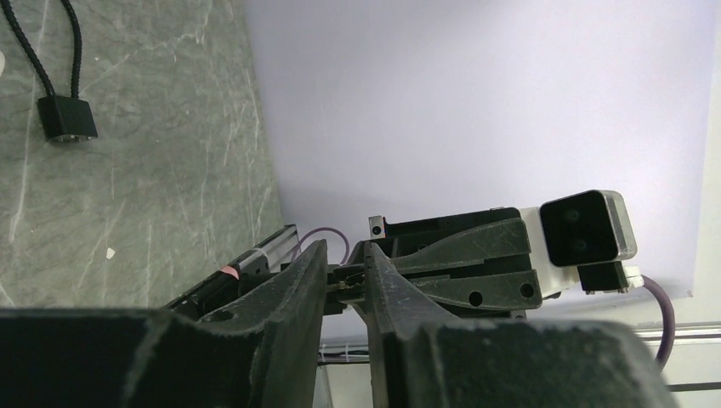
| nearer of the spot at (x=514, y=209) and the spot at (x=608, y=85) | the spot at (x=514, y=209) |
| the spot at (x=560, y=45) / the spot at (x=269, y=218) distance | 64 cm |
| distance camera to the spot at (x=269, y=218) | 68 cm |
